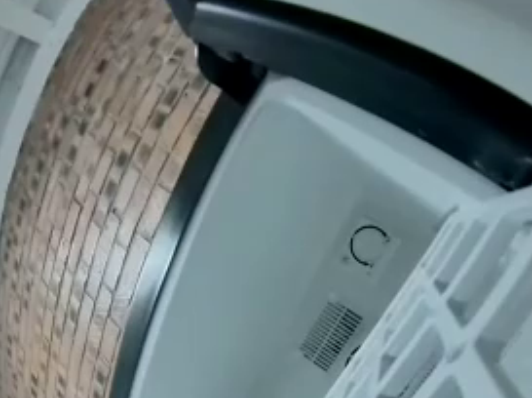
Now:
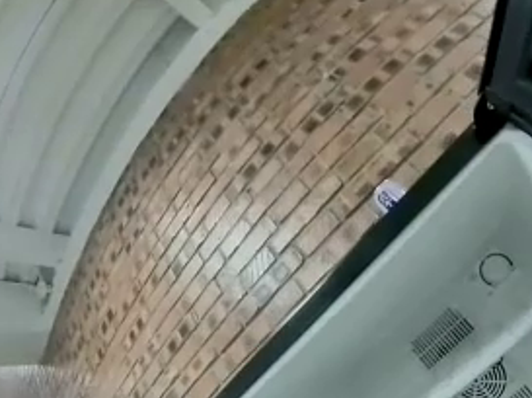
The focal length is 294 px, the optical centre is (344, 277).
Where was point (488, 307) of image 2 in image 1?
[370, 290]
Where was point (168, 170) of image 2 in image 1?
[37, 210]
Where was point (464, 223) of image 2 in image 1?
[279, 219]
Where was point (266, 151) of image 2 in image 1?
[121, 161]
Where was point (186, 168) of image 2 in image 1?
[52, 203]
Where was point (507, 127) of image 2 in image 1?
[270, 78]
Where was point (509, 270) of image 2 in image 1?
[384, 242]
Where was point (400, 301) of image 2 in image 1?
[250, 322]
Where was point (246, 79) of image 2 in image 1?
[89, 86]
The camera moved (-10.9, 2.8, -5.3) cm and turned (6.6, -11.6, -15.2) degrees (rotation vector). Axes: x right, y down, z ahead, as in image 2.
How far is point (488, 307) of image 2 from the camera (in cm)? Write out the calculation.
Same point in image 1: (370, 290)
Lens distortion: too large to triangulate
Depth by eye ≈ 37.8 cm
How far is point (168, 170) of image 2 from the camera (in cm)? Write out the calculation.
Same point in image 1: (37, 210)
Lens distortion: too large to triangulate
Depth by eye ≈ 93.4 cm
